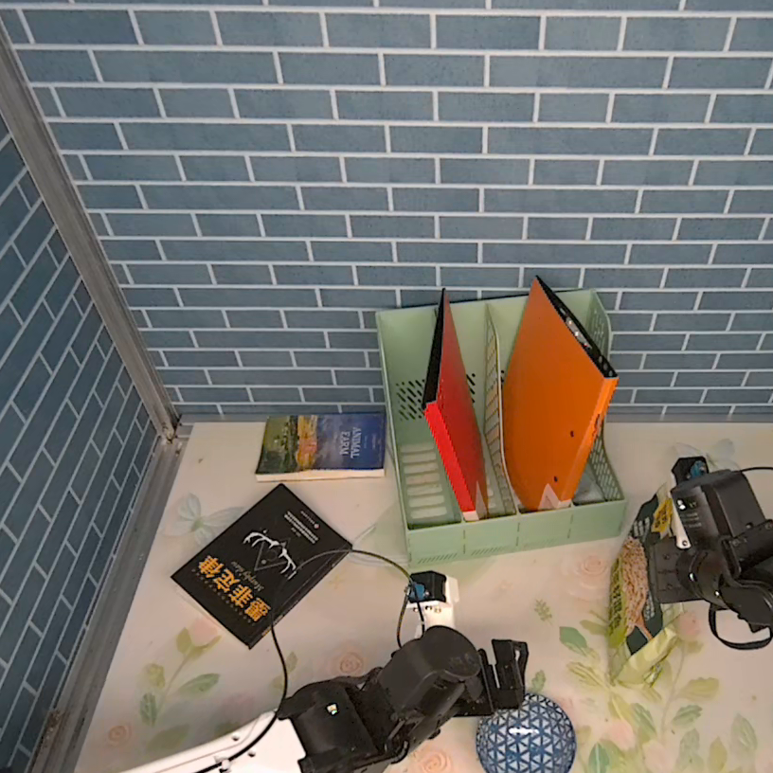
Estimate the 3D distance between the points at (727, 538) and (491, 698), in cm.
26.7
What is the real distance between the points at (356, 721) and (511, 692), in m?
0.18
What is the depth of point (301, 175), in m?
0.93
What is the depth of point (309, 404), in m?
1.25
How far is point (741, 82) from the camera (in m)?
0.84
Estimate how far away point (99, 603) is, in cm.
105.3
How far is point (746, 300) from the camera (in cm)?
108.6
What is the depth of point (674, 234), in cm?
100.0
